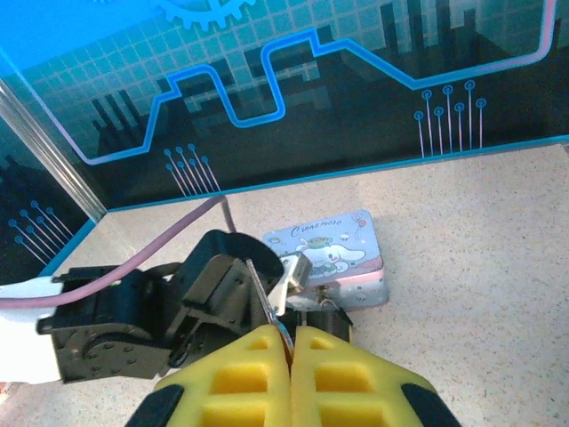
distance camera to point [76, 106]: 84.4 centimeters
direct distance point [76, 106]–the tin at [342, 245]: 75.7 centimeters
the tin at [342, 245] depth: 49.3 centimeters
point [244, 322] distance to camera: 27.6 centimeters
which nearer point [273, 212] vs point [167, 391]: point [167, 391]
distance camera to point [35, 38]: 75.1 centimeters
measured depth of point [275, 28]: 64.1 centimeters
